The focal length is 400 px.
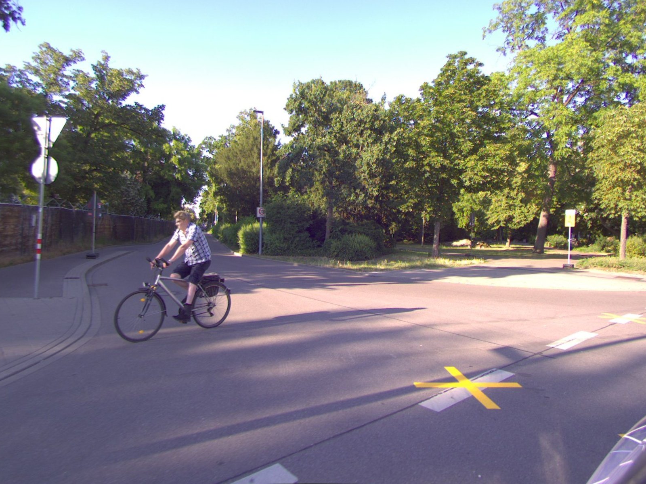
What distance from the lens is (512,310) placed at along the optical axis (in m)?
8.23

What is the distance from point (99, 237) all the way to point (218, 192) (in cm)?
1278

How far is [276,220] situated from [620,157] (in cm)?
1821

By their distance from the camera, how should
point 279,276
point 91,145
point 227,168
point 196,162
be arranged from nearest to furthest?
1. point 279,276
2. point 91,145
3. point 227,168
4. point 196,162

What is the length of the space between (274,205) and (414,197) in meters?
8.33

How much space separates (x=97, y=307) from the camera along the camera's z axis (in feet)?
25.9

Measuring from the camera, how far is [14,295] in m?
8.44

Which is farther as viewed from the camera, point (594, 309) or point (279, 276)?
point (279, 276)

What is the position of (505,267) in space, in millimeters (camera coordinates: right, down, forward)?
(8668, 1150, 19269)

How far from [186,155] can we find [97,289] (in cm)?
5251

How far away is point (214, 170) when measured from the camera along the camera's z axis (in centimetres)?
3689

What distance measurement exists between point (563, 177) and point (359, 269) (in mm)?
25509

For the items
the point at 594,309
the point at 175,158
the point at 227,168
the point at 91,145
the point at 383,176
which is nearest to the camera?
the point at 594,309

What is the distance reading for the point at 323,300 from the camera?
8881mm

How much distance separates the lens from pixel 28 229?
16.1 metres

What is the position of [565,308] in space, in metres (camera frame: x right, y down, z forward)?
(5.08, 1.34, 8.53)

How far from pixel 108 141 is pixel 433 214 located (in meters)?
21.7

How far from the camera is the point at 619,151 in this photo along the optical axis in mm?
20550

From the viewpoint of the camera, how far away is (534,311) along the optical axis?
26.4ft

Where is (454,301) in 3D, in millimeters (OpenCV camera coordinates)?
(2964, 1300, 9148)

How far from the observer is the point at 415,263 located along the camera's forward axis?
2003cm

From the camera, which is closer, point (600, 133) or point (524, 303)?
point (524, 303)

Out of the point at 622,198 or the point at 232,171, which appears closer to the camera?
the point at 622,198
